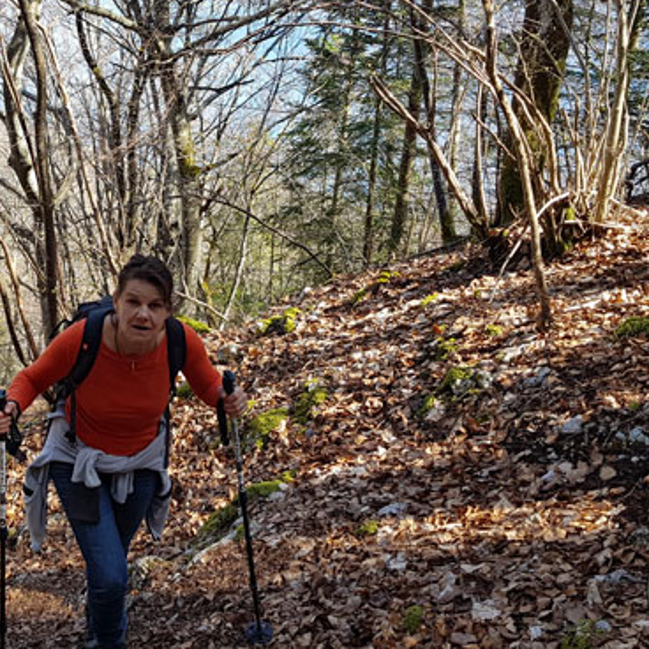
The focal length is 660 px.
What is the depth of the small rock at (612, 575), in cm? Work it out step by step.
Endpoints: (595, 579), (632, 574)
True size ≈ 17.2 cm
Apparent size = √((632 - 595)² + (579 - 574)²) = 37 px
Distance = focal length · true size / apparent size = 660 · 17.2 / 37 = 306.8 cm
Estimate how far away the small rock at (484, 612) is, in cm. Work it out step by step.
Endpoints: (470, 611), (501, 611)
True size ≈ 14.8 cm
Apparent size = 501 - 470 = 31 px
Distance = focal length · true size / apparent size = 660 · 14.8 / 31 = 315.1 cm
